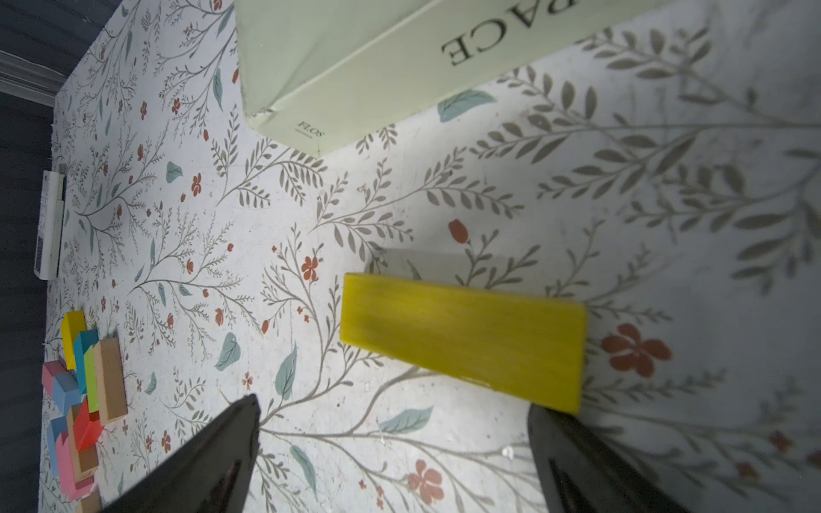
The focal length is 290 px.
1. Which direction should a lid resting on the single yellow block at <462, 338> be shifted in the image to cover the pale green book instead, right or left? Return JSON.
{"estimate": "left"}
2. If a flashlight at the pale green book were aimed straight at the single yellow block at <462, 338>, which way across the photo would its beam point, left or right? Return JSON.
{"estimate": "right"}
